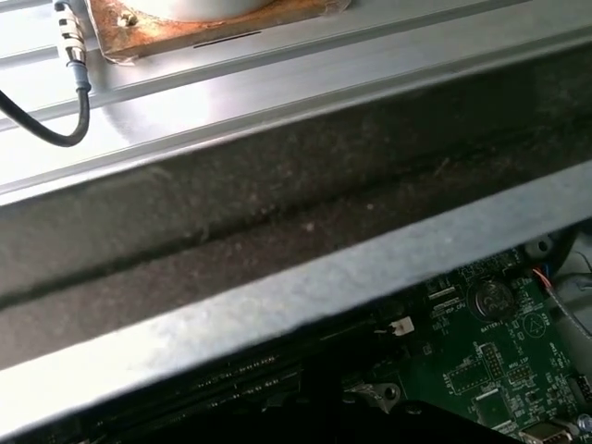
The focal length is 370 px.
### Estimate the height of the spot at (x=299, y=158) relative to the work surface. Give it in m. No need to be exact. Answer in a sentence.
Its height is 0.17 meters.

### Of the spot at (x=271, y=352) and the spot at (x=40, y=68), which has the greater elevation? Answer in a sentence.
It's the spot at (x=271, y=352).

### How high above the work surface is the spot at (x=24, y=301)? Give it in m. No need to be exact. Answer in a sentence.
It's 0.17 meters up.

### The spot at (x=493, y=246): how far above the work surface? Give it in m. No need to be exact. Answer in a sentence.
It's 0.17 meters up.

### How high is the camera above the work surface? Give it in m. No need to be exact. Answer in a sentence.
The camera is at 0.20 meters.

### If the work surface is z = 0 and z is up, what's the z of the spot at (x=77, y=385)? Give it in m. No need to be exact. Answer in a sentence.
It's 0.17 meters up.

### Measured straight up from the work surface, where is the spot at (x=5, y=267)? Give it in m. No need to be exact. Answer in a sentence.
It's 0.17 meters up.

